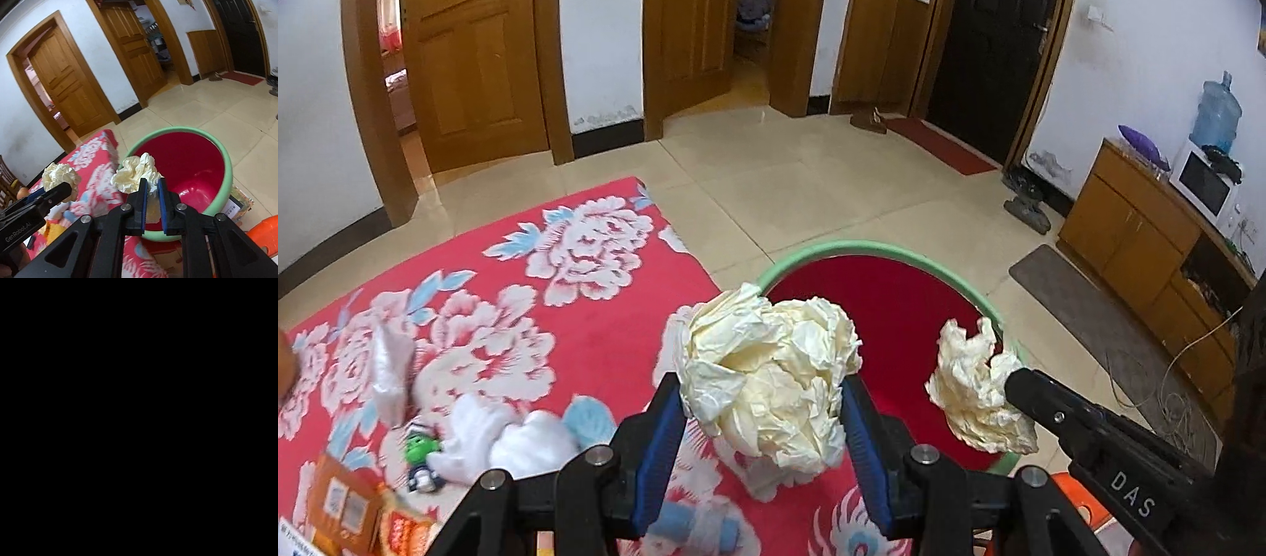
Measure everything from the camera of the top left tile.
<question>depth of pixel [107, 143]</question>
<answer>37.9 cm</answer>
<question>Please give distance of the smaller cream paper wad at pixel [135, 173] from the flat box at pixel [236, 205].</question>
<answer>37.4 cm</answer>
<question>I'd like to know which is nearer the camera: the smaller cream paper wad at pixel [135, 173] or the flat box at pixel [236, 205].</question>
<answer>The smaller cream paper wad</answer>
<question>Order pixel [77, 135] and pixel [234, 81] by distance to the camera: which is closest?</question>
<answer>Pixel [234, 81]</answer>
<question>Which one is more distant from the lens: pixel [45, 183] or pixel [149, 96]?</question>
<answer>Pixel [149, 96]</answer>
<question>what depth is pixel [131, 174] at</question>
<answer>13.7 cm</answer>
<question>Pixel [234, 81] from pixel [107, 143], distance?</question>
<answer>210.0 cm</answer>
